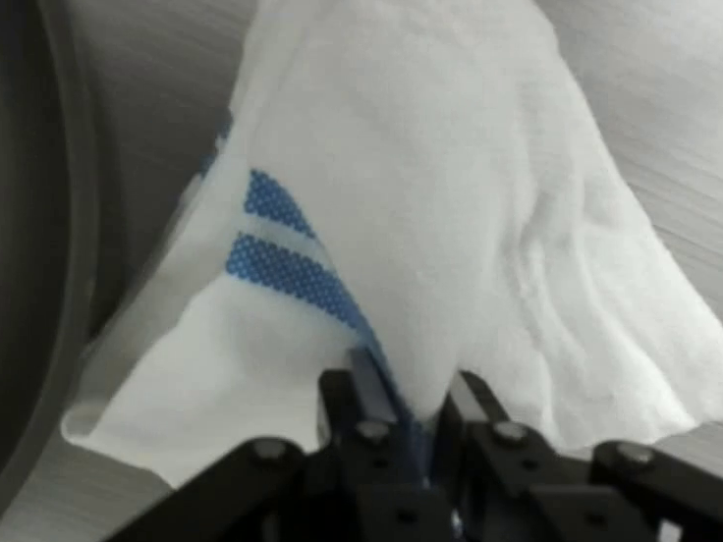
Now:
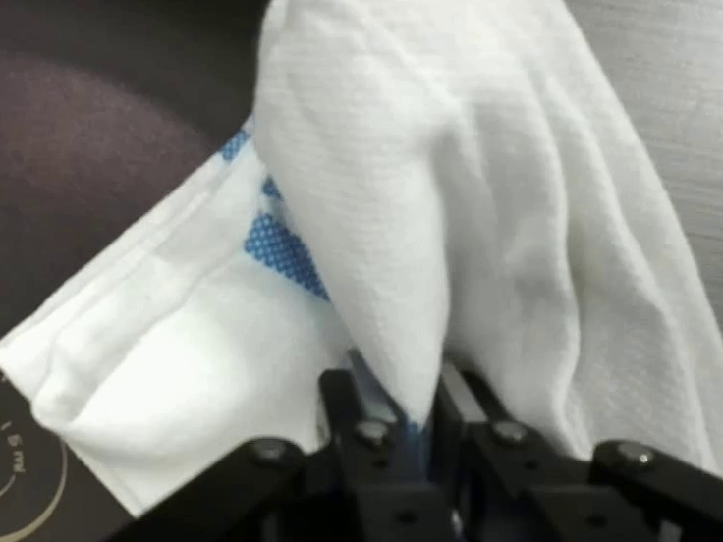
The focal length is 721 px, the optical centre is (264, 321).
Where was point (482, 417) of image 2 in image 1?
on the gripper
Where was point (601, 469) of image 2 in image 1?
on the gripper
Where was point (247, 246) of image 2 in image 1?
moved
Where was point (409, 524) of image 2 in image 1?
on the gripper
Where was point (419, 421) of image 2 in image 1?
moved
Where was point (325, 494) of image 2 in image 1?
on the gripper
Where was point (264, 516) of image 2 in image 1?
on the gripper
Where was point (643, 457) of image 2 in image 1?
on the gripper
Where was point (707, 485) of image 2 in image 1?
on the gripper
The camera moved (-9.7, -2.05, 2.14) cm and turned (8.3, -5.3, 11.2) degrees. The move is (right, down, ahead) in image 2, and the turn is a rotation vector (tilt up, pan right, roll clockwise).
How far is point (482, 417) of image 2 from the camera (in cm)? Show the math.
Match in image 1: it moves with the camera, so can't triangulate
Estimated depth ~ 14.0 cm
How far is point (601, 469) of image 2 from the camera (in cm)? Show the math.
Match in image 1: it moves with the camera, so can't triangulate
Estimated depth ~ 12.1 cm
